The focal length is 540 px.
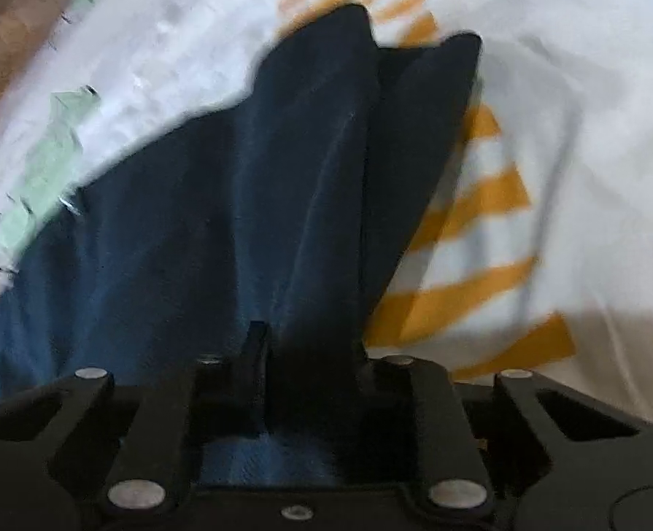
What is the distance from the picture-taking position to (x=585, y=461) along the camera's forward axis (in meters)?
0.063

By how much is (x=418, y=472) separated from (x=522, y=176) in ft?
0.384

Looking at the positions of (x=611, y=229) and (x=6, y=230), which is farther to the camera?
(x=6, y=230)

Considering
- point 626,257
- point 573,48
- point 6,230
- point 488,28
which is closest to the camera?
point 626,257

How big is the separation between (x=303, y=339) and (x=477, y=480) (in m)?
0.071

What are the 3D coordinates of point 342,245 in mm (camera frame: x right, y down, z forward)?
(4, -5, 136)

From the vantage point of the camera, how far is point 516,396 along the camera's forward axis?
0.277 feet

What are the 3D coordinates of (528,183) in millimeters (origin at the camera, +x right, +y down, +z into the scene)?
(61, -24, 156)

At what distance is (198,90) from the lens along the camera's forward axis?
35.4cm

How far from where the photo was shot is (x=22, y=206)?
0.545 m

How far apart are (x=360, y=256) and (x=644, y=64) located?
0.105 metres

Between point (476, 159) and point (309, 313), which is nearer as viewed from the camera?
point (309, 313)

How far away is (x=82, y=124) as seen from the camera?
0.509 meters

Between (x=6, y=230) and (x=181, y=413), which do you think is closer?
(x=181, y=413)

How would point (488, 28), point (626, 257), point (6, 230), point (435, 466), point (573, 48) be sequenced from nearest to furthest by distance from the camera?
point (435, 466), point (626, 257), point (573, 48), point (488, 28), point (6, 230)

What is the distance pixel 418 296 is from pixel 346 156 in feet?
0.168

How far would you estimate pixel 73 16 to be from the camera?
0.794 meters

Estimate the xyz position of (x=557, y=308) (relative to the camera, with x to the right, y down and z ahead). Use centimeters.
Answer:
(6.2, 1.3, 13.7)

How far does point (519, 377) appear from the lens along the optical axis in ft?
0.302

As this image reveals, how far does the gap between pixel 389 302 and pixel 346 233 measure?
4.5cm

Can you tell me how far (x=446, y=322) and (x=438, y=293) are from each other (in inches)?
0.40

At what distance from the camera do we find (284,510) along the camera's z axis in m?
0.058

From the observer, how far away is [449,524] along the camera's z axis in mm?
56
